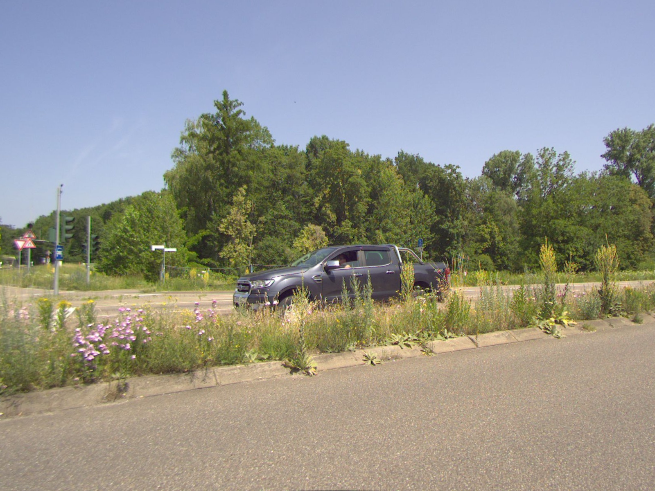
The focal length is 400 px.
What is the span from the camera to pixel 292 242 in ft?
166

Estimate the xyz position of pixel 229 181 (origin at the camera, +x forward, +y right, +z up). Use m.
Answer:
(48.42, -11.64, 7.28)

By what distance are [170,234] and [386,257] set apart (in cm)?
2847

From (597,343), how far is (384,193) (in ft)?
169

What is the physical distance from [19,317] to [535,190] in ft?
177

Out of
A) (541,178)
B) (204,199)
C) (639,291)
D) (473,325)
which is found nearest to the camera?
(473,325)

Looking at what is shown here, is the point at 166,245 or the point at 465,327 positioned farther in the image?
the point at 166,245

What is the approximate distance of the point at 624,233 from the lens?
204 ft

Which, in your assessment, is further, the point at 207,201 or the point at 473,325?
the point at 207,201

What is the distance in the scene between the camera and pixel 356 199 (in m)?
56.2

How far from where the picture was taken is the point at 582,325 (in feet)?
25.3

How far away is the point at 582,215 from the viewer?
55.9 metres

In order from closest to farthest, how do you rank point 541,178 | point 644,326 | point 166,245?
point 644,326 < point 166,245 < point 541,178

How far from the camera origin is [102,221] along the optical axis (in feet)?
116

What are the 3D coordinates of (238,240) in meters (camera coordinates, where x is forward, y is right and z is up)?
(46.63, -10.22, 0.51)

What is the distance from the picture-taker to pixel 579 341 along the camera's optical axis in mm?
6645

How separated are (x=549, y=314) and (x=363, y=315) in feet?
14.6

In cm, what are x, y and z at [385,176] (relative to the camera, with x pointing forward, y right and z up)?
(5577, 798, 918)

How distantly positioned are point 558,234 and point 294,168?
37357 mm

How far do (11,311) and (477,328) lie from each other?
631 cm

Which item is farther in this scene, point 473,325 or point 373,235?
point 373,235

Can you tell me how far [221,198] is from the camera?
48.2 metres

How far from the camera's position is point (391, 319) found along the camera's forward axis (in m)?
6.38
